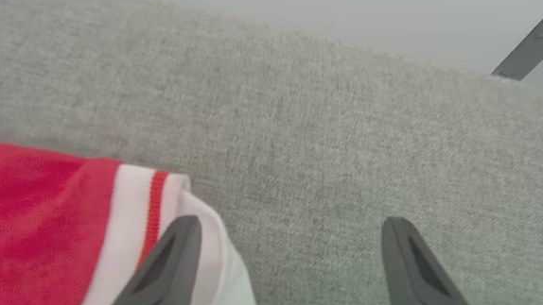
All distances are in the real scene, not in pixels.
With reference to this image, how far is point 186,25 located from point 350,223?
0.337ft

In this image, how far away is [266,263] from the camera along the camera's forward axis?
0.147 meters

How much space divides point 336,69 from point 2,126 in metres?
0.124

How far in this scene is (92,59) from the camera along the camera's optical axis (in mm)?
175

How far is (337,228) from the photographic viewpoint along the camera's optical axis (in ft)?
0.521

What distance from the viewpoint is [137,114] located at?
0.167 metres

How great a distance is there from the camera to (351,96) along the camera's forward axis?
188 millimetres

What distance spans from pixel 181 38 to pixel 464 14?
243 mm

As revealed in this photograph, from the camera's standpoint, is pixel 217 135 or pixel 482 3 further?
pixel 482 3

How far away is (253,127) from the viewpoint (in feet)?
0.567

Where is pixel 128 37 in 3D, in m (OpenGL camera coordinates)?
(-0.056, 0.045, -0.183)

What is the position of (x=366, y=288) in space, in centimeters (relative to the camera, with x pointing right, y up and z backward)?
(3.1, -4.4, -15.0)

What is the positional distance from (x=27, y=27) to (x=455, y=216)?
0.174 meters

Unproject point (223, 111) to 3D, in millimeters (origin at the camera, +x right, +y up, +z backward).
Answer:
(-18, 15, -174)

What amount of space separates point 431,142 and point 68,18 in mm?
151

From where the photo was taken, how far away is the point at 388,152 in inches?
7.04

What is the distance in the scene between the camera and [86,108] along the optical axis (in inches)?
6.46

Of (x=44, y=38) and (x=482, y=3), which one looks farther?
(x=482, y=3)

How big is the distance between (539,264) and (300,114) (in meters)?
0.104

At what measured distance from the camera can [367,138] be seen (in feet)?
0.591
